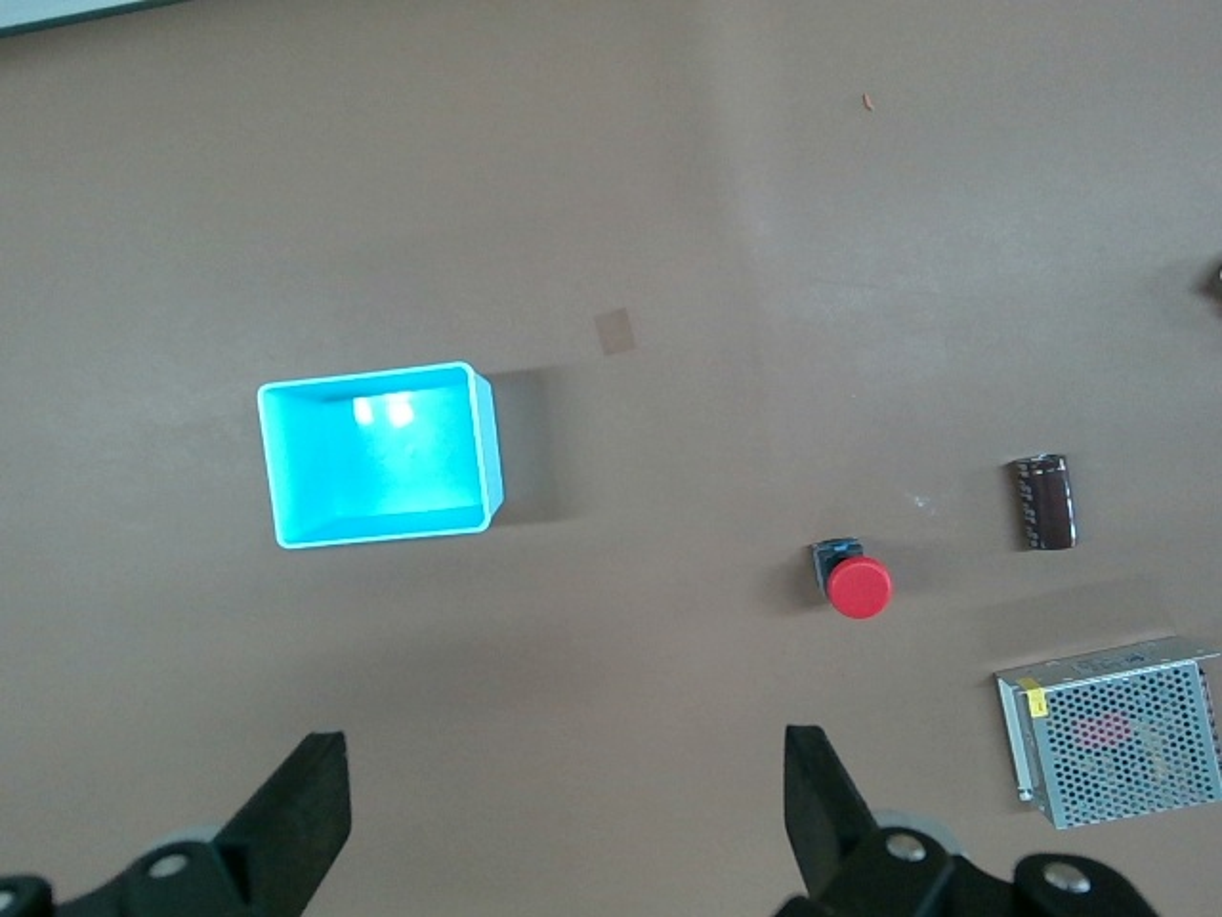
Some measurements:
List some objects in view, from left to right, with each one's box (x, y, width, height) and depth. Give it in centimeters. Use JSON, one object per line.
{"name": "blue plastic box", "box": [258, 363, 246, 185], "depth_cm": 54.4}
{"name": "red push button", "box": [827, 556, 67, 63], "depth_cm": 45.3}
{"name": "metal power supply", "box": [997, 638, 225, 191], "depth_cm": 48.2}
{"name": "black cylindrical capacitor", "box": [1012, 453, 65, 97], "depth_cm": 48.7}

